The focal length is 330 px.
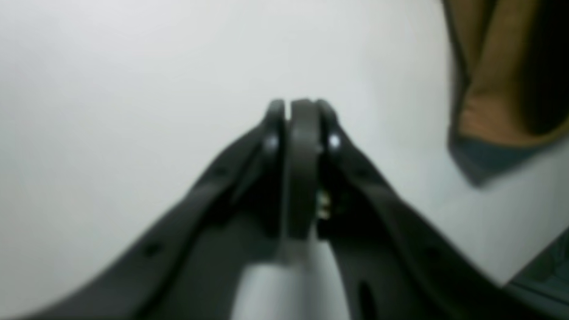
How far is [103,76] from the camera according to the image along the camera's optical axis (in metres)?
0.103

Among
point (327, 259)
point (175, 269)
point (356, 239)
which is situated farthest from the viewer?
point (327, 259)

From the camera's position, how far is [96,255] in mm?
107

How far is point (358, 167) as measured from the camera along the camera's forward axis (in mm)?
88

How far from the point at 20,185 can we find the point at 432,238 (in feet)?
0.364

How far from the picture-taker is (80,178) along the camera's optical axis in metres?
0.103

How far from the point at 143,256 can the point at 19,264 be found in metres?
0.064

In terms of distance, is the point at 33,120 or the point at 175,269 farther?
the point at 33,120

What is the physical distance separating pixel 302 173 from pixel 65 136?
0.072 m

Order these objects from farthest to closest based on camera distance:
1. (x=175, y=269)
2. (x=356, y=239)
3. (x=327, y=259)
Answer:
1. (x=327, y=259)
2. (x=356, y=239)
3. (x=175, y=269)

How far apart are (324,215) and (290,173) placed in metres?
0.018

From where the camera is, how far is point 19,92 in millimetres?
94

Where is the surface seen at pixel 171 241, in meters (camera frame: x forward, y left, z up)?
(0.067, 0.022, -0.016)

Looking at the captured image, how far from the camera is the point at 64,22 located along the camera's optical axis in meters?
0.097

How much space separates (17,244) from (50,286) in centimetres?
1.6

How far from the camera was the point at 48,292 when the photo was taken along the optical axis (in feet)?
0.338

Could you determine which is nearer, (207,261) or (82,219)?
(207,261)

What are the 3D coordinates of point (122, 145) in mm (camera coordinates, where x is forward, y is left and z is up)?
(107, 52, 5)

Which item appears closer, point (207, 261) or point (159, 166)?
point (207, 261)

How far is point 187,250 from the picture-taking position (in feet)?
0.215

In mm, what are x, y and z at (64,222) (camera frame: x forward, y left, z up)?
(103, 67, -19)

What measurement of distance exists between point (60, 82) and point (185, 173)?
0.149ft

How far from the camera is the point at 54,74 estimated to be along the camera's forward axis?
9.7 centimetres
